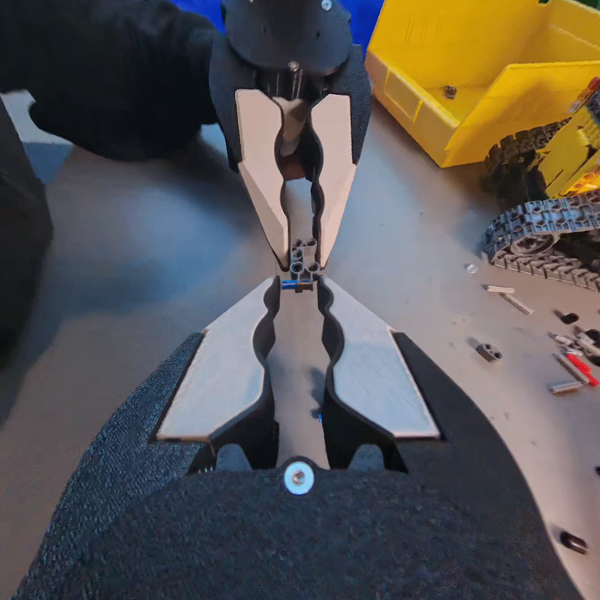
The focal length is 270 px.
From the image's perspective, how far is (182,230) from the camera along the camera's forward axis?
23.8 centimetres

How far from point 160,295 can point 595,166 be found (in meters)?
0.339

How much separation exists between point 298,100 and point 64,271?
8.31 inches

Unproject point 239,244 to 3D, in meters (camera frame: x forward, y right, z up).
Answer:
(0.236, -0.053, 0.048)

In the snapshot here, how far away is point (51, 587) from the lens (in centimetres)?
4.1

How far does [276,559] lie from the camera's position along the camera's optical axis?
0.134 feet

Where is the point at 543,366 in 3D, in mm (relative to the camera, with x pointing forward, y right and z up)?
(200, 184, -51)

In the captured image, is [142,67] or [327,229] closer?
[327,229]

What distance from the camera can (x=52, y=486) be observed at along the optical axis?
0.456 ft

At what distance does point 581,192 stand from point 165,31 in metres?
0.363

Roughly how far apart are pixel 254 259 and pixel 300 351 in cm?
9.0

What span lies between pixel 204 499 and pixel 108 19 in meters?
0.343

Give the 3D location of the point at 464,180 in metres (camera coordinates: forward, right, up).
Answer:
(0.314, 0.192, 0.139)

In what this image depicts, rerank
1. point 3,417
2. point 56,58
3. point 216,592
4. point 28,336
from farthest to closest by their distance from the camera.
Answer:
point 56,58
point 28,336
point 3,417
point 216,592

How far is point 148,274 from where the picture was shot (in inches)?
8.33

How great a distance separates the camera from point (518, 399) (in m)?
0.185

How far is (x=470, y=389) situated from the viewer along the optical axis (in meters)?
0.186

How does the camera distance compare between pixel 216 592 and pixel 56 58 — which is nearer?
pixel 216 592

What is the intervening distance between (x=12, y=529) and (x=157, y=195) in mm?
248

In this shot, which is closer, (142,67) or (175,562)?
(175,562)

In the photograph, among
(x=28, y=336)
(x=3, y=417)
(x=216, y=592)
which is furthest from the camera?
(x=28, y=336)

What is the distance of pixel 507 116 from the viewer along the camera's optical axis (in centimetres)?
27.8

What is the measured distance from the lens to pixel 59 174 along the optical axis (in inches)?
10.30
